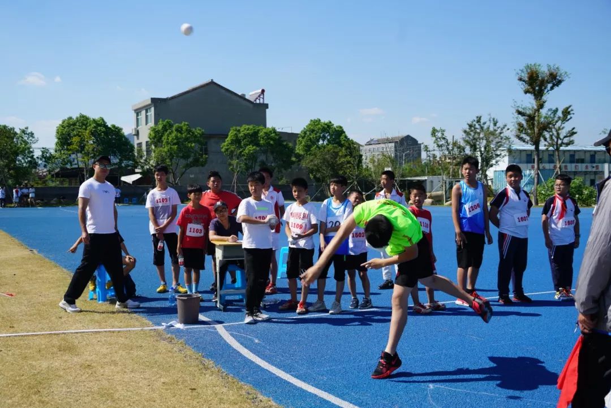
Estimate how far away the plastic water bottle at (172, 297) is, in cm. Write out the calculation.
Edge pixels: (171, 287), (172, 306)
Real size ≈ 27.9 cm
Size in pixels = √((172 − 171)² + (306 − 287)²) = 19 px
Focal length ≈ 560 px
Depth = focal length × real size ÷ size in pixels = 560 × 27.9 ÷ 19 = 822.3 cm
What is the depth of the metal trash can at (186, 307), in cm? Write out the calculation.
Edge pixels: (188, 293), (188, 324)
Real size ≈ 38.3 cm
Size in pixels = 324 − 293 = 31 px
Depth = focal length × real size ÷ size in pixels = 560 × 38.3 ÷ 31 = 691.9 cm
